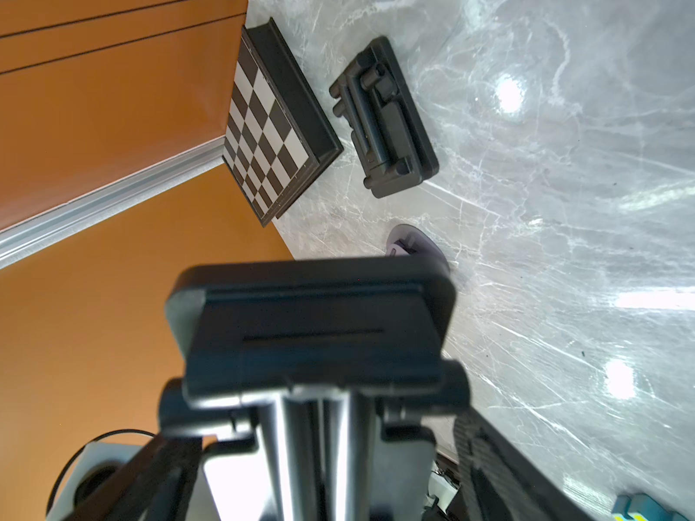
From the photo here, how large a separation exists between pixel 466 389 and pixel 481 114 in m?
0.20

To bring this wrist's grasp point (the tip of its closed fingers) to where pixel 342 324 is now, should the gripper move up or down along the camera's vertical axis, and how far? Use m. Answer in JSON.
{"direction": "up", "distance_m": 0.036}

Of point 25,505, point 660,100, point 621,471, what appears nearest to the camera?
point 660,100

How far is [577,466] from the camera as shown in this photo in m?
0.32

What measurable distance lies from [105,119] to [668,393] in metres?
0.65

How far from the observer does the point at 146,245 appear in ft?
1.98

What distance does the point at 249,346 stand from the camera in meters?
0.06

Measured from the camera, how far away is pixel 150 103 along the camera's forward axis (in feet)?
1.36

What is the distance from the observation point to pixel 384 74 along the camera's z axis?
0.762 feet

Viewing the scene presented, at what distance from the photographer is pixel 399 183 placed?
0.27m

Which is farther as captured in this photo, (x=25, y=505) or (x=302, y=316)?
(x=25, y=505)

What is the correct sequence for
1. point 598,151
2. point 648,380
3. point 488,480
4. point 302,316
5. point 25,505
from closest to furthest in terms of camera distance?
1. point 302,316
2. point 488,480
3. point 598,151
4. point 648,380
5. point 25,505

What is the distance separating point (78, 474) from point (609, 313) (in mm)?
323

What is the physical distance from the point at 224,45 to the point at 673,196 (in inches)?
19.48

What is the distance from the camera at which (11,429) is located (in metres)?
0.49

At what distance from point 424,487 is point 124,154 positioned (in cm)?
63.4

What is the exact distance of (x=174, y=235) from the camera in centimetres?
63.2

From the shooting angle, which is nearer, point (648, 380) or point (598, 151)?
point (598, 151)

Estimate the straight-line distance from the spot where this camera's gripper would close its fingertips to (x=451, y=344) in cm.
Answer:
32.0

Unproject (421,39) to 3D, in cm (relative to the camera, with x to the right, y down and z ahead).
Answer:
(5.3, -15.1, 21.6)

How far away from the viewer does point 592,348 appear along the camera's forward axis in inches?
9.56

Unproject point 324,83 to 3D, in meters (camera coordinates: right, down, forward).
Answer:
(-0.026, -0.179, 0.311)

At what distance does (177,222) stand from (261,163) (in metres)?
0.32

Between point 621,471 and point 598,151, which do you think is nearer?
point 598,151

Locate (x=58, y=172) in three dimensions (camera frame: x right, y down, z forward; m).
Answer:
(-0.457, -0.129, 0.427)

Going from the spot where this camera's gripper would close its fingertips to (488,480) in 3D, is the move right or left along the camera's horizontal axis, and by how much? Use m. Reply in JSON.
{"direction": "right", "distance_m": 0.044}

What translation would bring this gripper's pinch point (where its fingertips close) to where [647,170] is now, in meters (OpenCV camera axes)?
(0.165, -0.094, 0.070)
